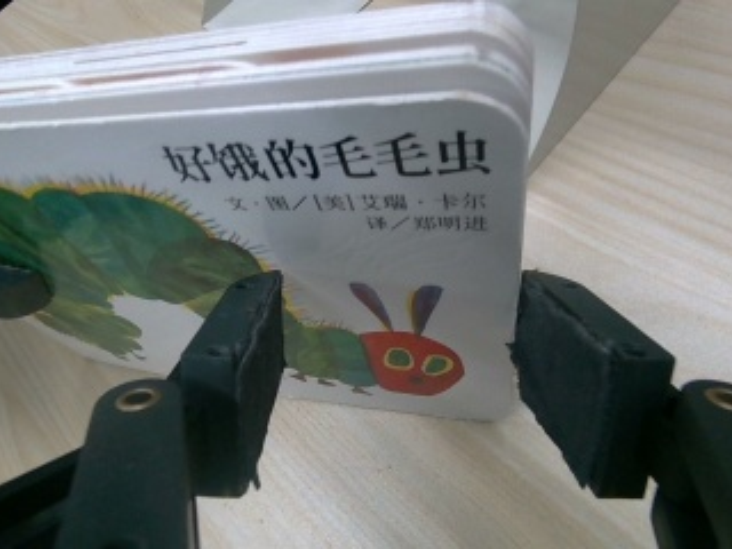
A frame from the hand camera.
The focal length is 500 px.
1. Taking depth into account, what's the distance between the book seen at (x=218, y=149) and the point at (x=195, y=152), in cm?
0.4 centimeters
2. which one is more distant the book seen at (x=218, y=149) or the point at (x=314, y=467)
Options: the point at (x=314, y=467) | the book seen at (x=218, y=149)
the point at (x=314, y=467)
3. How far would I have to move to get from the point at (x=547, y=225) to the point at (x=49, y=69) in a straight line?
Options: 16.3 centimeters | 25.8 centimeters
16.3 centimeters
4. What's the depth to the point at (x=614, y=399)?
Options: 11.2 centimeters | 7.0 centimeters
7.0 centimeters
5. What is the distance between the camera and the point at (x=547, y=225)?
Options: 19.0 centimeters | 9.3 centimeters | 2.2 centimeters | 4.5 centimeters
19.0 centimeters
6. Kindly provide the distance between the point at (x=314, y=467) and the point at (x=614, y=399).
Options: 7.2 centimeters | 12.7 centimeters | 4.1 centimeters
12.7 centimeters
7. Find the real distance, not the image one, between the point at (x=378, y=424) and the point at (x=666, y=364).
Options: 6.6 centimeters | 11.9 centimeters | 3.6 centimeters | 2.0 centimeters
11.9 centimeters
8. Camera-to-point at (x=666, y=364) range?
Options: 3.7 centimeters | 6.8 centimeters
6.8 centimeters
